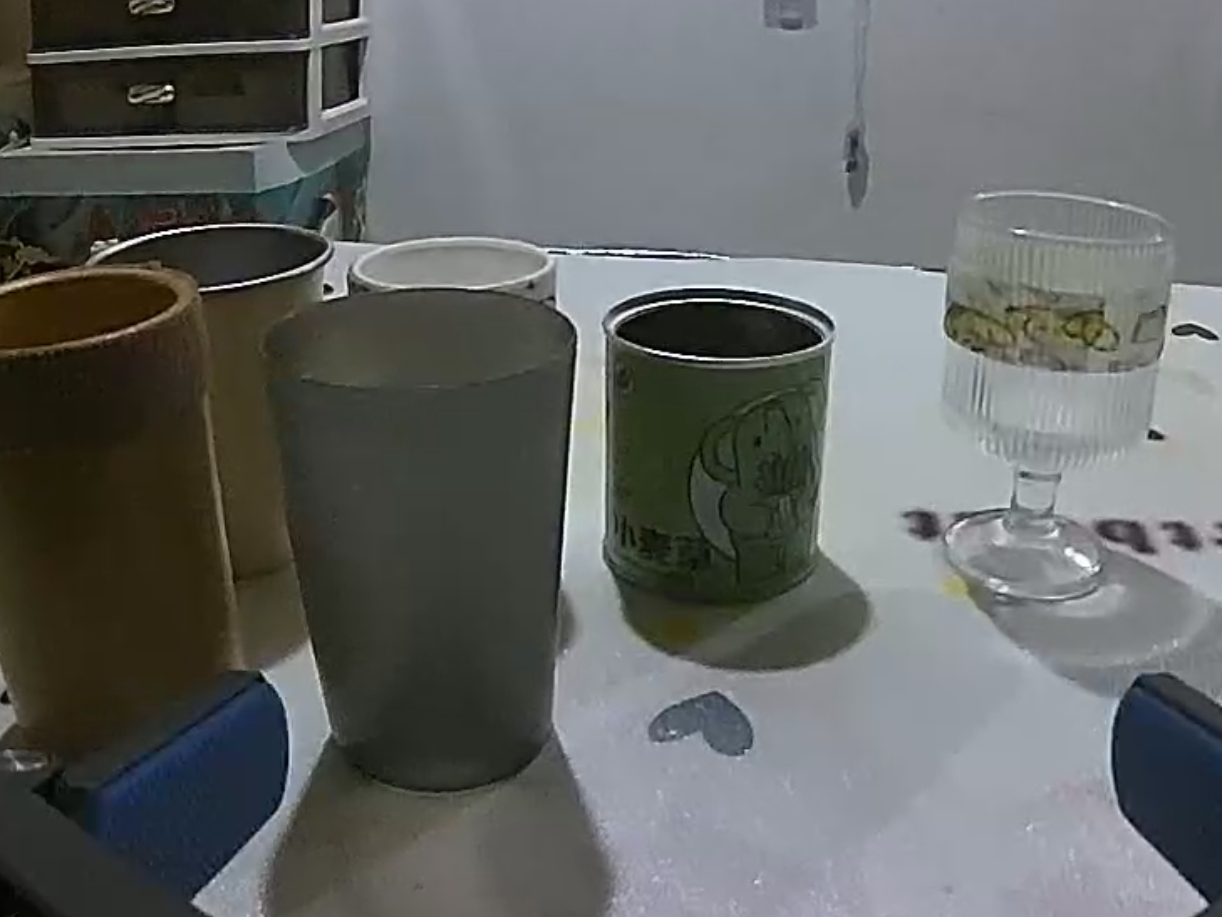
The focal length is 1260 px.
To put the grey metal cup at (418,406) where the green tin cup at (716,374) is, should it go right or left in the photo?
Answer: right
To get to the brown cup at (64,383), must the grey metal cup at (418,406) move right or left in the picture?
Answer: left
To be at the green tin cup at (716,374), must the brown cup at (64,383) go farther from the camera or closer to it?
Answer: farther
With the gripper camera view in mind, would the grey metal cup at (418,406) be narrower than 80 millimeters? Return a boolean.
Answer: true
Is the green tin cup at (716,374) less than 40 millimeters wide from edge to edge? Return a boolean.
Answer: false
